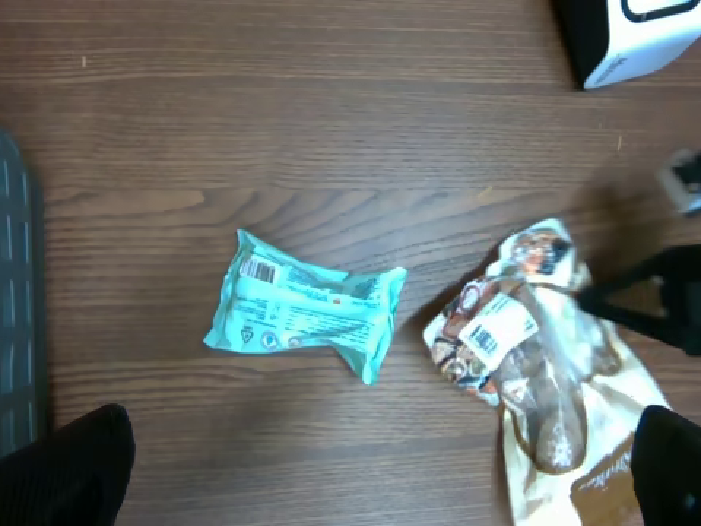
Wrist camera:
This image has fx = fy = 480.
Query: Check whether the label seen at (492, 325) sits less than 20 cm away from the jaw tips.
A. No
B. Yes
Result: A
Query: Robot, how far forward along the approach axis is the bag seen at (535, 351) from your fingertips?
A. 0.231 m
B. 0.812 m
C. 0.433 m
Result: A
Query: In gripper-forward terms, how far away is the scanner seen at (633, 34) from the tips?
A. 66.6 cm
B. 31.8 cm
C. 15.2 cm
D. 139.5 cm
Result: B
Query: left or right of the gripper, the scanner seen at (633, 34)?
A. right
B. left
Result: A
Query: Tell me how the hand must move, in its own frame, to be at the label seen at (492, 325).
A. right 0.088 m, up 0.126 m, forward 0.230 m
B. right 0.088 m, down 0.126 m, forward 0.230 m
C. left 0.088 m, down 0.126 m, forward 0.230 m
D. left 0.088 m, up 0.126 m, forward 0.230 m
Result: B
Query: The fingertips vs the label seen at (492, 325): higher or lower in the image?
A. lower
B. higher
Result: A
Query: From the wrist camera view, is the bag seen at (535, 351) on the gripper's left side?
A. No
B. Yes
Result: A
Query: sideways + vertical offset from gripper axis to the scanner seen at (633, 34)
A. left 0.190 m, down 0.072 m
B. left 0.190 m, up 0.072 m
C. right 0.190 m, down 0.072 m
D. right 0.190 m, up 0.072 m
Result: D
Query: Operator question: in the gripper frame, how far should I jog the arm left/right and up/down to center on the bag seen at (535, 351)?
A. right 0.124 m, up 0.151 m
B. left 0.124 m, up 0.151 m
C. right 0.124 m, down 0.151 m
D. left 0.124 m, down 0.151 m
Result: C
